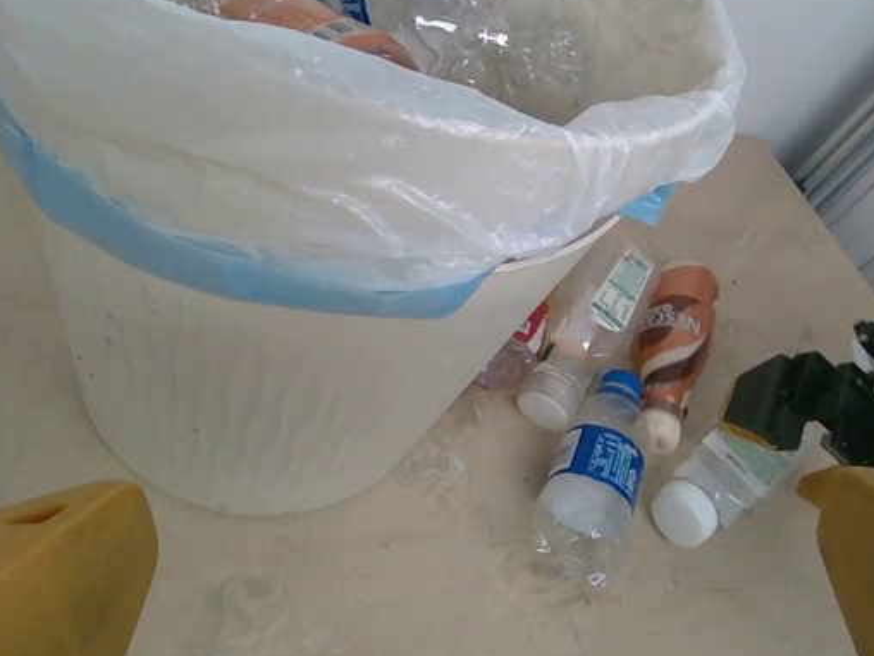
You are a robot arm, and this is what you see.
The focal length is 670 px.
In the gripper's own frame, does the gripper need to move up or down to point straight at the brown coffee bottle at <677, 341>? To aim directly at the brown coffee bottle at <677, 341>, the end effector must shift, in its own frame, down.
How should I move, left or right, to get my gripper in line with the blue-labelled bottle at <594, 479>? That's right.
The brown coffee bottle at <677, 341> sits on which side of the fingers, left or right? Right, no doubt.
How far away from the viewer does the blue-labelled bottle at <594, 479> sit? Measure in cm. That's 39.8 cm.
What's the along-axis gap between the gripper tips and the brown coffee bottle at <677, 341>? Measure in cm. Around 34.4 cm to go.
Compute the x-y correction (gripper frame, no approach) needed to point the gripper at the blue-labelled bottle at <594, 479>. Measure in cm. The gripper should go 6.8 cm right and 22.0 cm down.
